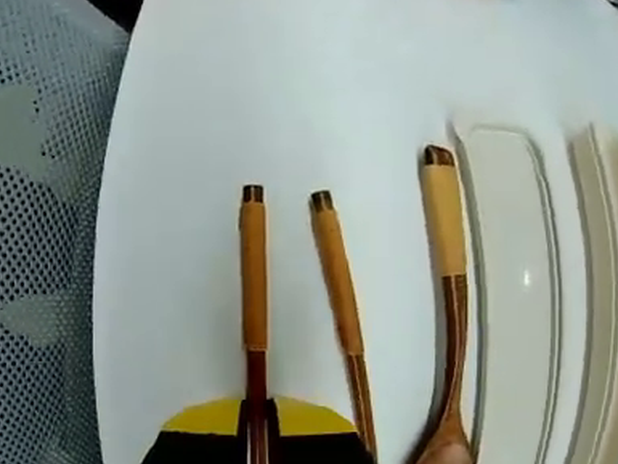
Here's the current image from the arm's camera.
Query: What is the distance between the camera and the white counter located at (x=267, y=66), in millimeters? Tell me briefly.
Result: The depth of the white counter located at (x=267, y=66) is 144 mm.
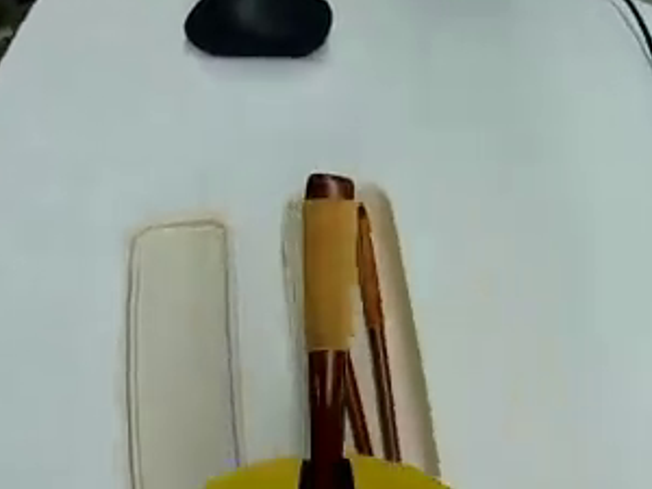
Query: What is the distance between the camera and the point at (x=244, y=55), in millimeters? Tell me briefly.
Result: The depth of the point at (x=244, y=55) is 282 mm.
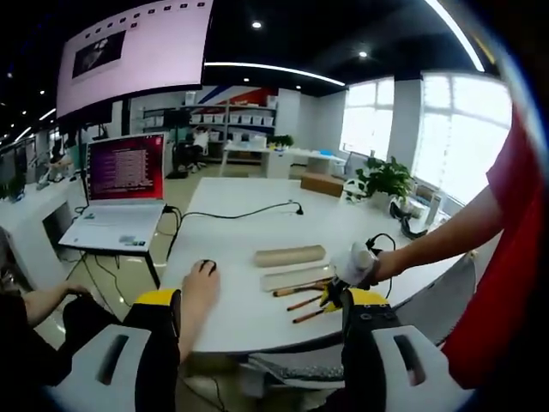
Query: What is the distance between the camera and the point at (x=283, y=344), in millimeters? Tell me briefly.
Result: The depth of the point at (x=283, y=344) is 299 mm.
